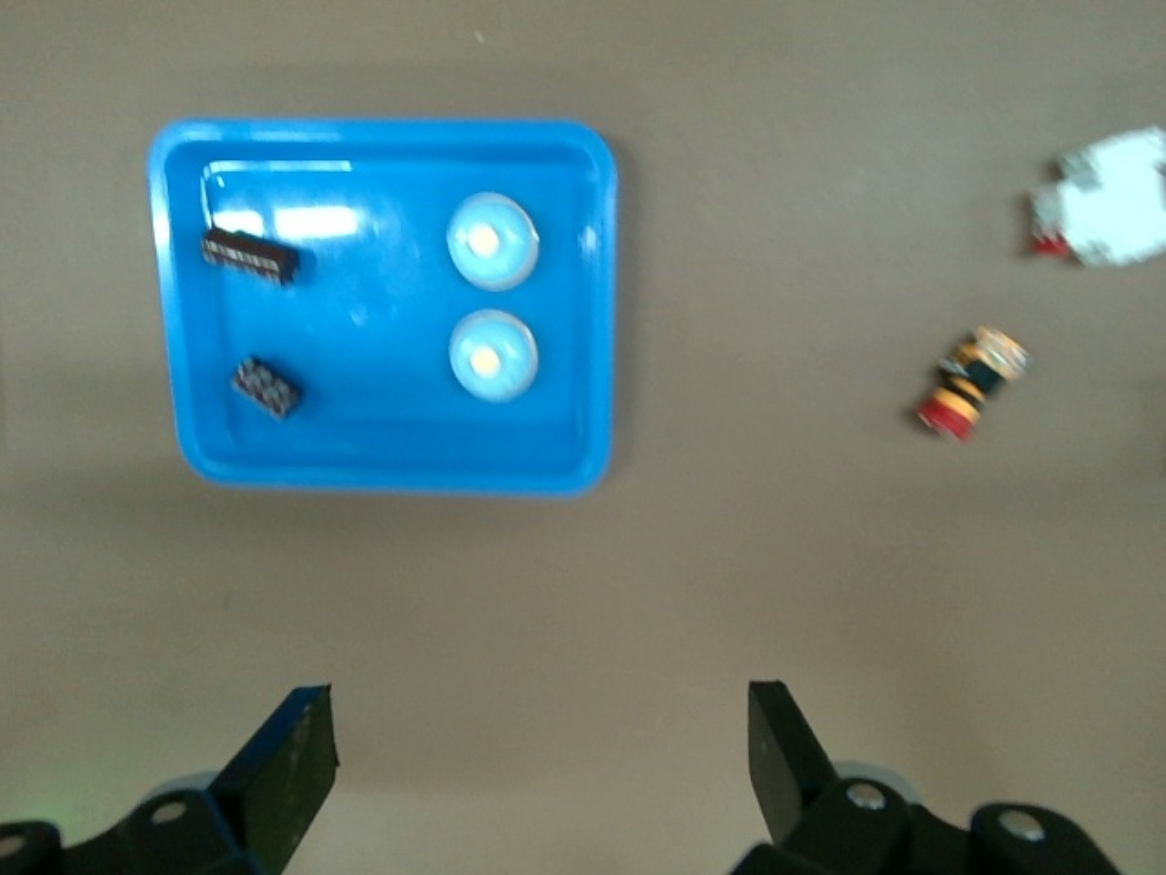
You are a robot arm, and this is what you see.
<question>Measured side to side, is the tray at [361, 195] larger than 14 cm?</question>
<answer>Yes</answer>
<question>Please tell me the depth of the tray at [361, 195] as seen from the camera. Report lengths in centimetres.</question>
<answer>52.2</answer>
